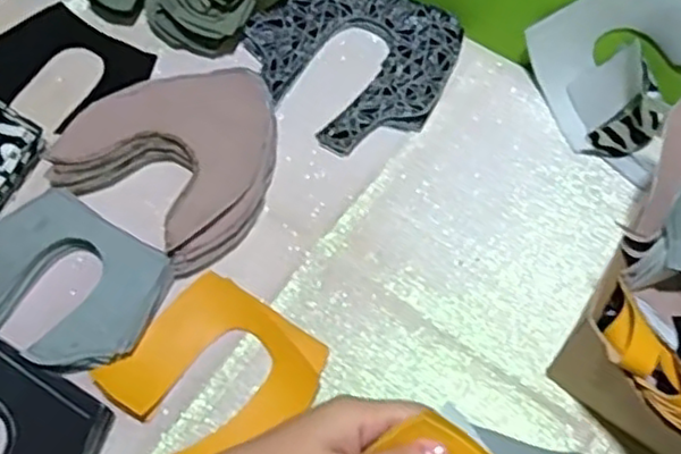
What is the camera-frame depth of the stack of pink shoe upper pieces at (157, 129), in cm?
64.9
